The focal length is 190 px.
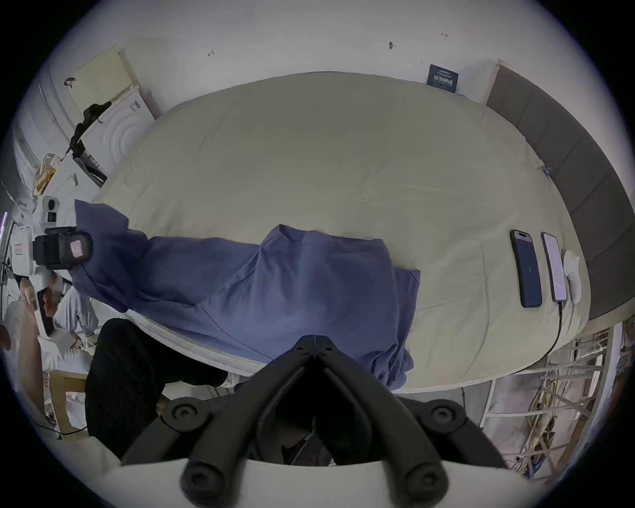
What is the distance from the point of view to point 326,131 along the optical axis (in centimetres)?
36.4

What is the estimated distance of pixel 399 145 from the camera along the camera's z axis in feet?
1.090

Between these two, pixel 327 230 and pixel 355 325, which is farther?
pixel 327 230

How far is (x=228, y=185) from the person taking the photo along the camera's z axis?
1.050ft

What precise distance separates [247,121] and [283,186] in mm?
325

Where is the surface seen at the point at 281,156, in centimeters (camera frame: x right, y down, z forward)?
(-7.2, -19.3, 33.7)

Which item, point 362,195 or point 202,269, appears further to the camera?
point 362,195

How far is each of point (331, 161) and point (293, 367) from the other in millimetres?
335

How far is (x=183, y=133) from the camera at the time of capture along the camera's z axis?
47.8 centimetres

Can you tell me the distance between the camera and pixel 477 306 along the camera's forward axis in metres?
0.201

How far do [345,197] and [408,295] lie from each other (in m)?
0.173

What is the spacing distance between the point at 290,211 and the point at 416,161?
266 mm

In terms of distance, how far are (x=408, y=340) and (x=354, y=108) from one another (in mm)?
552

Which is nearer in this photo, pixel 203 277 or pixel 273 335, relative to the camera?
pixel 273 335

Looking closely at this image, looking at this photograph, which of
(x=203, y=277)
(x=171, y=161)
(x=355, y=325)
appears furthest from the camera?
(x=171, y=161)

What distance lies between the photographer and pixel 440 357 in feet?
0.603

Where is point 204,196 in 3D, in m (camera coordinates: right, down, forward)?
(-0.223, -0.114, 0.316)

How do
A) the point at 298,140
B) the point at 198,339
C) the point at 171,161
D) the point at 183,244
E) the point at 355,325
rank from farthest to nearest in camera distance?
the point at 171,161, the point at 298,140, the point at 183,244, the point at 198,339, the point at 355,325

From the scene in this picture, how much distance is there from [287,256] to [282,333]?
3.45 inches

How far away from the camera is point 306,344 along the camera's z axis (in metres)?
0.090

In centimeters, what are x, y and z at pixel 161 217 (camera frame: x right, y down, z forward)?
(-34.1, -8.1, 31.2)

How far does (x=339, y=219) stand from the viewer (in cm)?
27.0

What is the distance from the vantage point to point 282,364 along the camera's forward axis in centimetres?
7.0
